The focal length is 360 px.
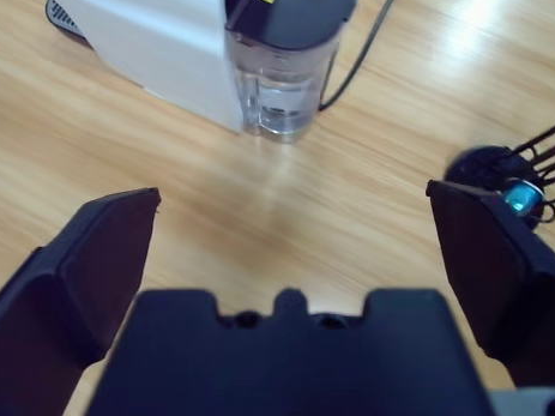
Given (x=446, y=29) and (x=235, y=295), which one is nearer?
(x=235, y=295)

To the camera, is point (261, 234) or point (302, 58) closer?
point (302, 58)

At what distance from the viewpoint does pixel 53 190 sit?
1.268 feet

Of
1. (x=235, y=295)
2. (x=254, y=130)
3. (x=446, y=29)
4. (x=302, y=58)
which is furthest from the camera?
(x=446, y=29)

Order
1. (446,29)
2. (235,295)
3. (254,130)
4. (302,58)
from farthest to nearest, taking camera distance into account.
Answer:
(446,29)
(254,130)
(235,295)
(302,58)

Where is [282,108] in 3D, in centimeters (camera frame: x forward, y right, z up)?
(33.1, 0.5, 9.2)

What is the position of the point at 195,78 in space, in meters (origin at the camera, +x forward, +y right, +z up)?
(0.324, -0.073, 0.116)

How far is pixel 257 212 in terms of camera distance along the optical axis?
384mm

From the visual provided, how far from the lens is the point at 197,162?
396 mm

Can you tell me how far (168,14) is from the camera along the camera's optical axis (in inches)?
10.06

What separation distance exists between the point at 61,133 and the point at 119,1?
0.626ft

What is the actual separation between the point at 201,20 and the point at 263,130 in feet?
0.505

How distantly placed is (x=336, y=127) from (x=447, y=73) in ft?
0.509

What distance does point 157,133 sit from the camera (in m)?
0.402

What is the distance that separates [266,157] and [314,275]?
5.47 inches

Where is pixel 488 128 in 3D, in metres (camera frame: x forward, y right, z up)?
(0.408, 0.247, 0.093)

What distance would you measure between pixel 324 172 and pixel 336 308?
5.80 inches

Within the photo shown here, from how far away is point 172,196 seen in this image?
15.24 inches

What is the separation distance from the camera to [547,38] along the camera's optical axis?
1.425 ft

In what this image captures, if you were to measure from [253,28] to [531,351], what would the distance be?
23.5 centimetres

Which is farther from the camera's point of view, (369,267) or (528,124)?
(528,124)

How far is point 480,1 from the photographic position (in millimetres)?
445

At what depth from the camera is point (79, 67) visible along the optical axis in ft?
1.373
